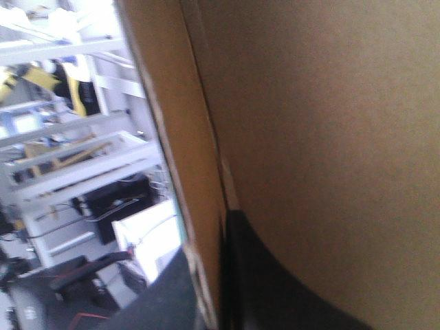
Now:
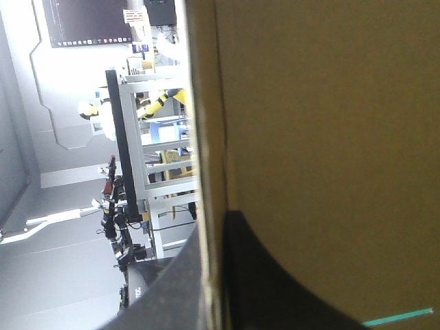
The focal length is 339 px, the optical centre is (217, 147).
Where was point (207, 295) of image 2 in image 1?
on the gripper
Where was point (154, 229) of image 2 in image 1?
[34, 236]
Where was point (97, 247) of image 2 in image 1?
out of view
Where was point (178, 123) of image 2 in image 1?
[37, 109]
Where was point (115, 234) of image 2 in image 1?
out of view
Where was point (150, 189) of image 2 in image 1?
[17, 191]
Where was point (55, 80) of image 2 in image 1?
out of view
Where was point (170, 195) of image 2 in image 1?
[46, 194]
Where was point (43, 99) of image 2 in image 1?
out of view
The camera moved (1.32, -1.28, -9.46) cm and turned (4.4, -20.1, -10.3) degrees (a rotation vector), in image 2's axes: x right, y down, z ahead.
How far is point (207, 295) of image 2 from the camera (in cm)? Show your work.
In image 1: it moves with the camera, so can't triangulate
Depth ≈ 7.1 cm
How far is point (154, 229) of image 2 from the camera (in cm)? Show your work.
In image 1: (34, 236)
Lens distortion: small
With the camera's turn undone = (34, 236) rotated by (-4.4, 20.1, 10.3) degrees = (152, 231)
Shift in x = 152 - 154 = -2 px, too small to triangulate
Depth ≈ 197.2 cm
